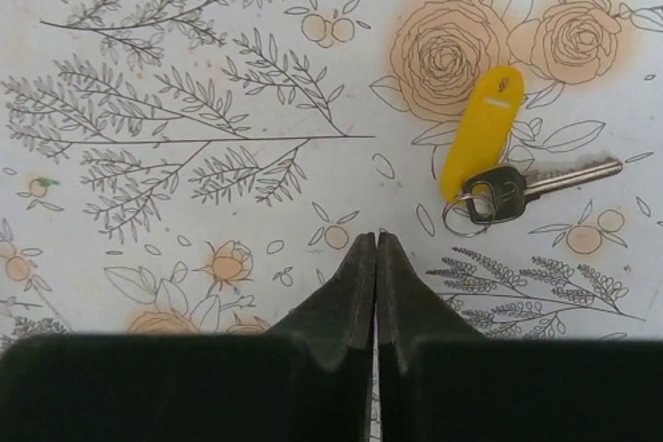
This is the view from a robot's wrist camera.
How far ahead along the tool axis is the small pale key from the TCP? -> about 1.2 inches
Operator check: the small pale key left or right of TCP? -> right
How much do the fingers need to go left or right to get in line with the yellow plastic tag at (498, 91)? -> right 1.5 inches
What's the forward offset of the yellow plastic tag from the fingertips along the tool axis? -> about 1.9 inches
